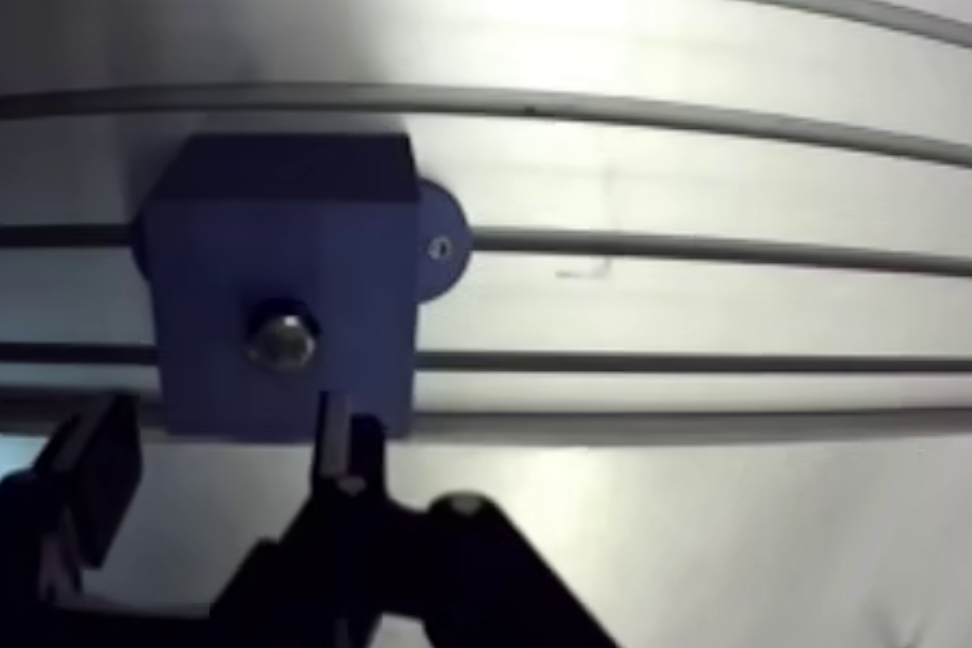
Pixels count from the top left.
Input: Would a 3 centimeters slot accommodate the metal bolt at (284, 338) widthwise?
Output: Yes
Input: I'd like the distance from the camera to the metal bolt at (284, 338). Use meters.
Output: 0.224 meters
